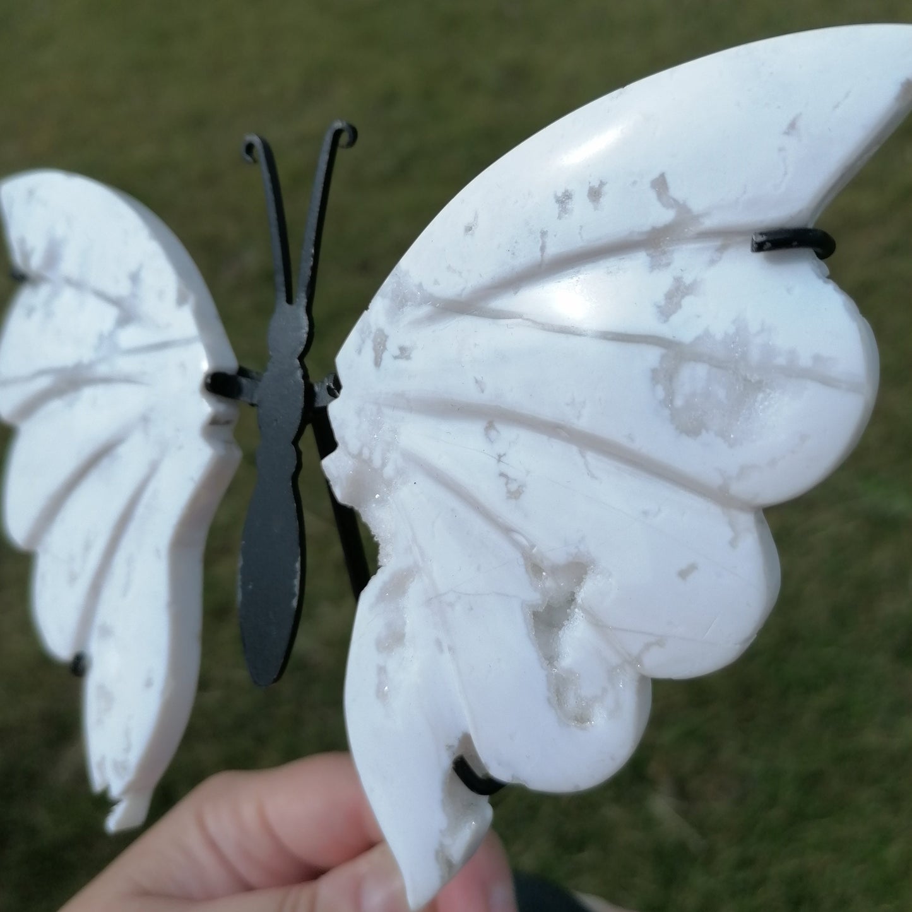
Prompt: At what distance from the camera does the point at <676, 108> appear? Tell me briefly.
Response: 16.4 cm or so.

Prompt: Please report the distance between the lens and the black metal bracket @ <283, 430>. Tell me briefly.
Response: Estimated at 19.6 cm.

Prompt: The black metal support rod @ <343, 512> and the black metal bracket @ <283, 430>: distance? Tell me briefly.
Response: Estimated: 1.8 cm.

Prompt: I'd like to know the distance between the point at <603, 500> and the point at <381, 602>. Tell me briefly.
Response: I'd say 3.6 cm.

